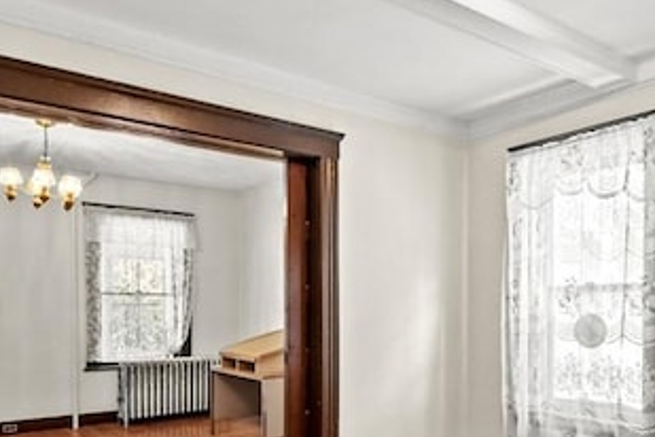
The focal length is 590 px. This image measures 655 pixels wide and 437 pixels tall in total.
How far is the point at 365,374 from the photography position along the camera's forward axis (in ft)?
12.9

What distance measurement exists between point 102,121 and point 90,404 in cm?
464

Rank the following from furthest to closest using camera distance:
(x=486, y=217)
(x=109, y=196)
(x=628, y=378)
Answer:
1. (x=109, y=196)
2. (x=486, y=217)
3. (x=628, y=378)

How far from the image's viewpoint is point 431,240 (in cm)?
434

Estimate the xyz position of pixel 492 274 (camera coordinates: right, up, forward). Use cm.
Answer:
(123, -41, 421)

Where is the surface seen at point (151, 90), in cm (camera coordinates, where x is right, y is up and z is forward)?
(-85, 63, 346)

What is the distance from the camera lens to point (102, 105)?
10.9ft

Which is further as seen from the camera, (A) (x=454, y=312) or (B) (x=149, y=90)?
(A) (x=454, y=312)

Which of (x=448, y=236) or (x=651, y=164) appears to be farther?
(x=448, y=236)

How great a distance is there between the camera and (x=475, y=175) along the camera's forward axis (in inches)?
177

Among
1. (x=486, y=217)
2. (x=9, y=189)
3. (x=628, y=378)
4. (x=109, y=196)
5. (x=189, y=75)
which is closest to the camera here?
(x=628, y=378)

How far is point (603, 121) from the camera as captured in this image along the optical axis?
3491 millimetres

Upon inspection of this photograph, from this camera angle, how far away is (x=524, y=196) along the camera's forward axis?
3887mm

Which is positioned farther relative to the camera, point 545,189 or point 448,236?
point 448,236

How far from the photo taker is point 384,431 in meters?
3.93

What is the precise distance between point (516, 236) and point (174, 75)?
2249mm

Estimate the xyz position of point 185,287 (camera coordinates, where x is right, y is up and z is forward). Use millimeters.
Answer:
(-1630, -881, 7621)

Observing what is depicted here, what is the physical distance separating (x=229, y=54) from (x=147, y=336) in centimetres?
461

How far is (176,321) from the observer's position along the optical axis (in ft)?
24.7

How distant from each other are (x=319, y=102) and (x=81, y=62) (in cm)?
131

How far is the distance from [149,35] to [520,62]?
1.98 meters

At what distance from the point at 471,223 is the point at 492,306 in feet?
2.24

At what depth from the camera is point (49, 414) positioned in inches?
268
